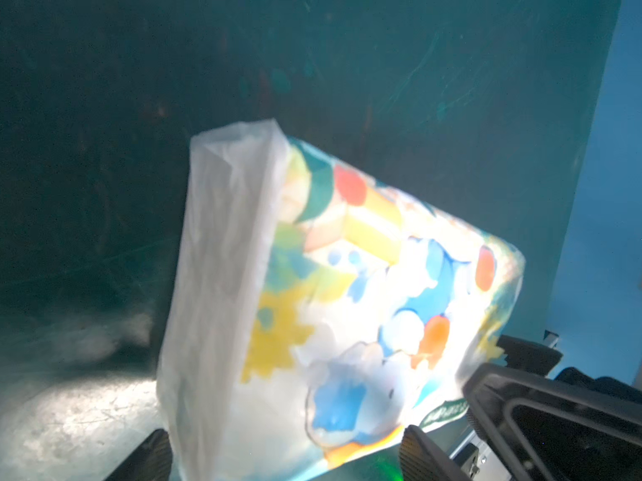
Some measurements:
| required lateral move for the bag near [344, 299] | right |
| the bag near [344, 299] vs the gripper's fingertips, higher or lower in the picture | higher |
